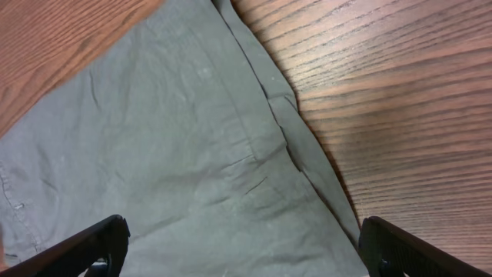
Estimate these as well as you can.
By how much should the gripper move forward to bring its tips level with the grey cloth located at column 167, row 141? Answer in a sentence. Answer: Measured along the approach axis, the fingertips are short of the grey cloth located at column 167, row 141 by 17.0 cm.
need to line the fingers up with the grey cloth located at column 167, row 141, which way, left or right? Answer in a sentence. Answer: Relative to the gripper, the grey cloth located at column 167, row 141 is on the left.
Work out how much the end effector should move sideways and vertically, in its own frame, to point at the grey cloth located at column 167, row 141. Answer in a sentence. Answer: To center the grey cloth located at column 167, row 141 on the tool axis, the gripper moves 8.3 cm to the left and 4.5 cm down.
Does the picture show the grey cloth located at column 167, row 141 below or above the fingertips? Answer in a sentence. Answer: The grey cloth located at column 167, row 141 appears above the fingertips in the picture.
